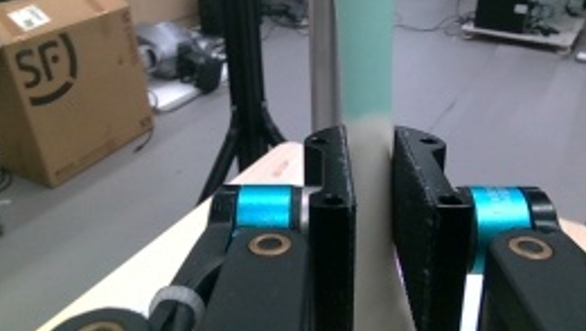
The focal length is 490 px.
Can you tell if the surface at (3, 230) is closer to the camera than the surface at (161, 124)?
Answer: yes
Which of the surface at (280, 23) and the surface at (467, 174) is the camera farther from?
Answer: the surface at (280, 23)
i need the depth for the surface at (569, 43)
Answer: 274 cm
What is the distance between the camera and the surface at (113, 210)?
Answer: 166 cm
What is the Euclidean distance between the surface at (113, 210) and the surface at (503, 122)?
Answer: 160 cm
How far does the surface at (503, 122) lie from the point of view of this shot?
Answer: 207 cm
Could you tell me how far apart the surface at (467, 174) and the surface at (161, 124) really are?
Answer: 131 cm
